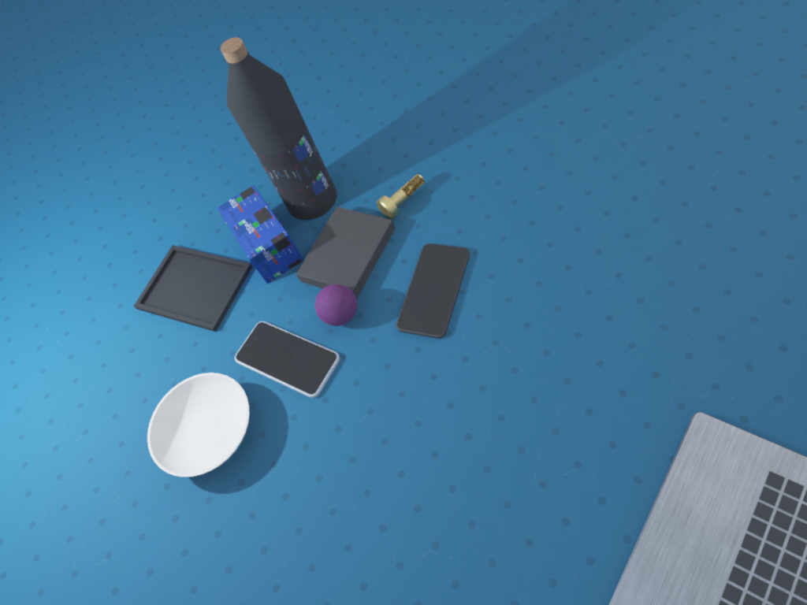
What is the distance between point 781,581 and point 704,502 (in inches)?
3.93

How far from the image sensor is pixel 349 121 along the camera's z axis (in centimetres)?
117.7

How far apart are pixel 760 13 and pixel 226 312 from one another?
1.01 meters

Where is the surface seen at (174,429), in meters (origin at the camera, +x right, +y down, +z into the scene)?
(-0.322, 0.179, 0.914)

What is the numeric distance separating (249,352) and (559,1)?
862mm

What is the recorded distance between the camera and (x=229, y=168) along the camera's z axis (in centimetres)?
118.3

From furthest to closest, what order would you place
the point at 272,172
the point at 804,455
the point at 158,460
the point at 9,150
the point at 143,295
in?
the point at 9,150 > the point at 143,295 > the point at 272,172 > the point at 158,460 > the point at 804,455

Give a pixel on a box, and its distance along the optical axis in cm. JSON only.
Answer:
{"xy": [260, 234], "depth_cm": 98.8}

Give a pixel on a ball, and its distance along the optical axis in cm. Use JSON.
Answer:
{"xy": [336, 305], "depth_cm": 90.9}

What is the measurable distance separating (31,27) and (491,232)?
1.35m

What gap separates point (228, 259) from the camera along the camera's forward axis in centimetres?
105.6

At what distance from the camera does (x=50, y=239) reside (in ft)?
3.91

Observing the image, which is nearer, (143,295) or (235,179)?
(143,295)

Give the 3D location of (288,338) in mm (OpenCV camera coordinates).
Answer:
(-168, 53, 954)

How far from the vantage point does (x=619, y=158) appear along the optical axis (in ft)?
3.28

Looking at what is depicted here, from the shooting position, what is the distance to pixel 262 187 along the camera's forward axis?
1139mm

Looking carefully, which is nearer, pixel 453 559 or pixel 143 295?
pixel 453 559

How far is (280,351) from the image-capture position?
94.5cm

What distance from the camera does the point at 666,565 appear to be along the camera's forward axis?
69.4cm
